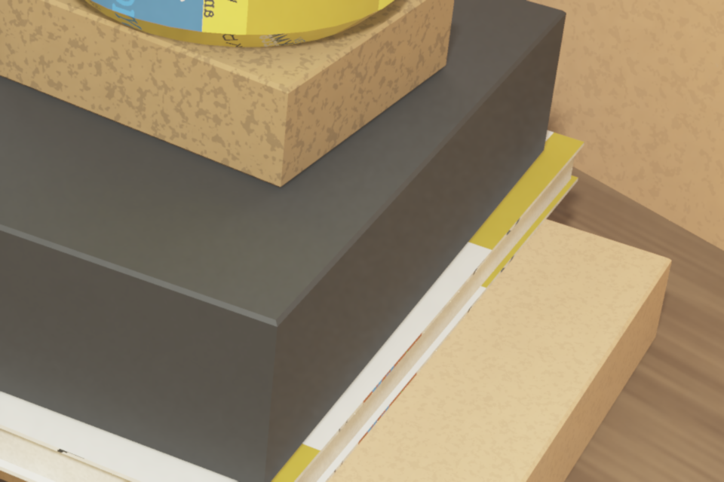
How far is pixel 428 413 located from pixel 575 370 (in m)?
0.041

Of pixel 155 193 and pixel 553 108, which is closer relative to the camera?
pixel 155 193

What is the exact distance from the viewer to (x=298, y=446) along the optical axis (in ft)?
1.337

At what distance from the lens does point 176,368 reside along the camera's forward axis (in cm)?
39.0

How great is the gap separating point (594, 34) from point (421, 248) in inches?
5.90

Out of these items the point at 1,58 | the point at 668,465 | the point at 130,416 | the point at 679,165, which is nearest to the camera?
the point at 130,416

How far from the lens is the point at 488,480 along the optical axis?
0.425 m

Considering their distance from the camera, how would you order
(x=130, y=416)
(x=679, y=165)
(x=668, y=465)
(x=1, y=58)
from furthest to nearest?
1. (x=679, y=165)
2. (x=668, y=465)
3. (x=1, y=58)
4. (x=130, y=416)

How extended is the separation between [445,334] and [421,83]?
6.0cm

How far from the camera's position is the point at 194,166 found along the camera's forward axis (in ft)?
1.375

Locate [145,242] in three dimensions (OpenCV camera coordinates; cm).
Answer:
(-4.3, 0.0, 39.3)

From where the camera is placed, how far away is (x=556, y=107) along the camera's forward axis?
592 mm

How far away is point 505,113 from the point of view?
0.477 meters

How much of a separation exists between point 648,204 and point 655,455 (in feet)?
0.382

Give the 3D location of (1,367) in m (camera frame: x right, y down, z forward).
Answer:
(-0.075, 0.026, 0.411)

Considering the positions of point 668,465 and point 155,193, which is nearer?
point 155,193

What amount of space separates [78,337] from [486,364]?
107mm

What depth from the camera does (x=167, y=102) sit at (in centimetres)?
42.0

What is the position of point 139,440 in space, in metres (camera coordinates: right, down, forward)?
(-0.046, 0.041, 0.404)

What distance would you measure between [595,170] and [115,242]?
23.1 centimetres

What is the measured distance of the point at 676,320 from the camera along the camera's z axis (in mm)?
530

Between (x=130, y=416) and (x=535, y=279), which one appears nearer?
(x=130, y=416)

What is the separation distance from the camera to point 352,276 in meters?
0.406
